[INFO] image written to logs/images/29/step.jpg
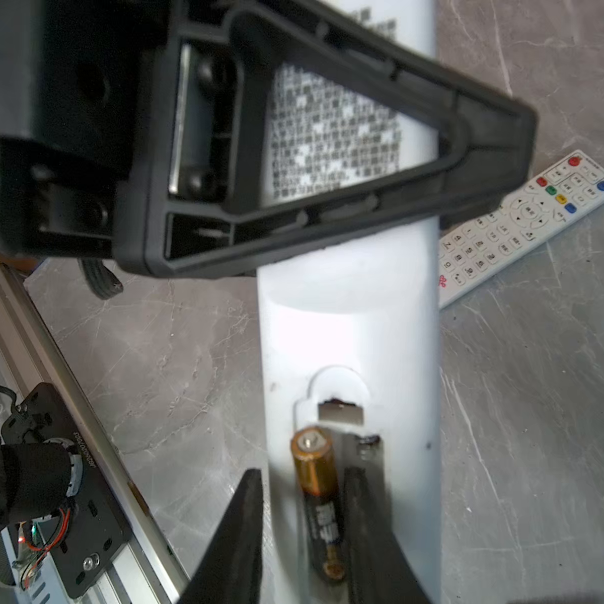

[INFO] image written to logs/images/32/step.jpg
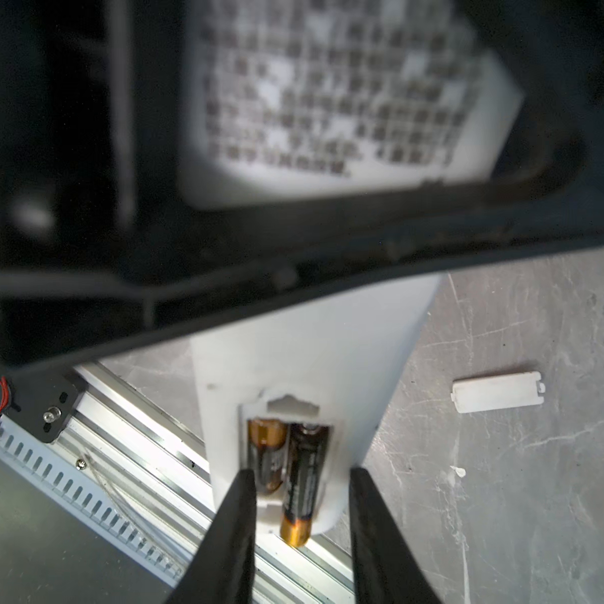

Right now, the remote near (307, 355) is 4.8 centimetres from the gripper tips.
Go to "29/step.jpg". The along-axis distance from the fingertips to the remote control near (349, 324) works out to 0.9 centimetres.
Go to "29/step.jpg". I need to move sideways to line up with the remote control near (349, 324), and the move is 1.1 centimetres to the right.
